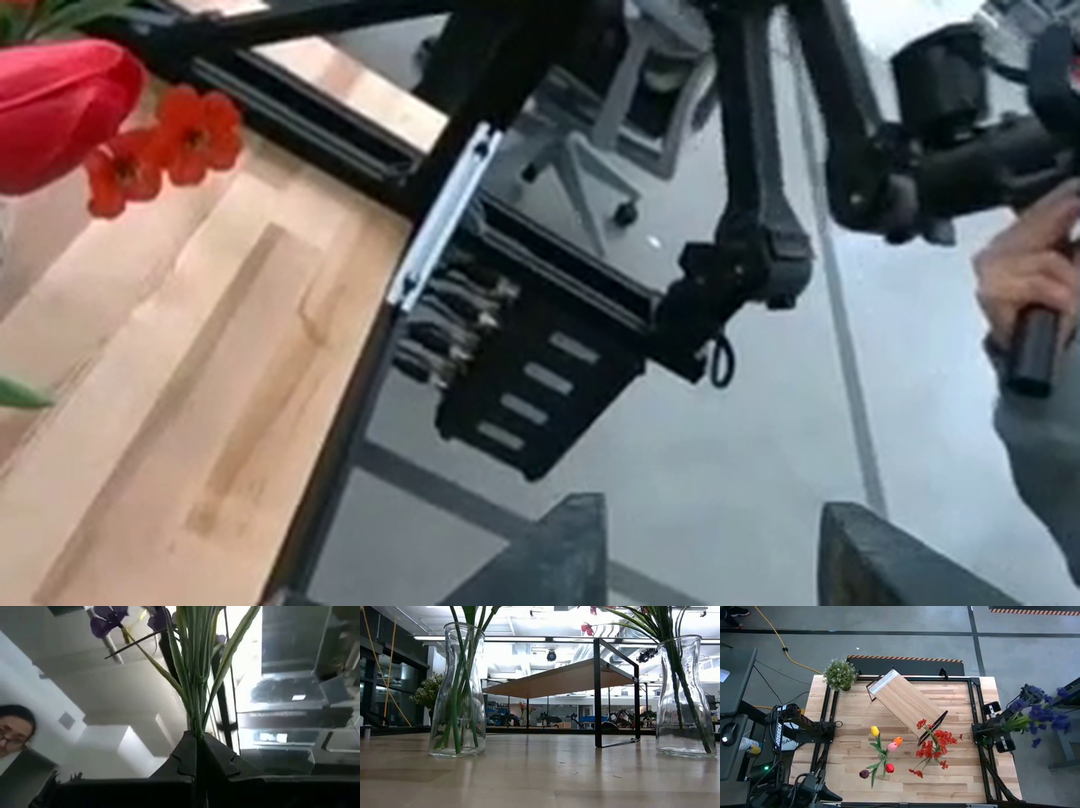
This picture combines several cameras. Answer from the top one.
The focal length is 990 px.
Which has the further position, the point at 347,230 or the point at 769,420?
the point at 769,420

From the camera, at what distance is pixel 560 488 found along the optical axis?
195.8cm

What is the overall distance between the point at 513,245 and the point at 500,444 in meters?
0.202

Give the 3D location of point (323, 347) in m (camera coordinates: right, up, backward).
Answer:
(-0.144, -0.031, -0.682)

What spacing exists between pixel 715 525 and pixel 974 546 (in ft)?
3.406

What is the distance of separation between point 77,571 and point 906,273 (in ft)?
12.277

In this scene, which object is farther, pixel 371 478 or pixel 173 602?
pixel 371 478

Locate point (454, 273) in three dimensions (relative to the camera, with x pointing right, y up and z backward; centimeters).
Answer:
(-7.0, 2.3, -85.3)

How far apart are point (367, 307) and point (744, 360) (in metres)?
2.101

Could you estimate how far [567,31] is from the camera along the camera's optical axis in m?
0.716

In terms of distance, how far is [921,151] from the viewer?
2.283ft

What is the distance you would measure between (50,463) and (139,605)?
89mm

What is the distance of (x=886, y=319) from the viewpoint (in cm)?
341.9

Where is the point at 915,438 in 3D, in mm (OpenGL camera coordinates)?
(1154, -417, -2924)

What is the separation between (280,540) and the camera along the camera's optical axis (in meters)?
0.561

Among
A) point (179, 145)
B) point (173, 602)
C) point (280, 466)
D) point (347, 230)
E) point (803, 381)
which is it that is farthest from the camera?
point (803, 381)

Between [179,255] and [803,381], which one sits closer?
[179,255]

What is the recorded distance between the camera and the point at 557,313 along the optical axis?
0.862m

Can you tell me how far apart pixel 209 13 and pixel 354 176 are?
153 mm

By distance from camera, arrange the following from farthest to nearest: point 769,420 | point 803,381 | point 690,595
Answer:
point 803,381
point 769,420
point 690,595

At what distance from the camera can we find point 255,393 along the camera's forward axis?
0.624 m

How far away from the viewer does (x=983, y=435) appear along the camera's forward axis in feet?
10.486

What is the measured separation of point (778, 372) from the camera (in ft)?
9.032
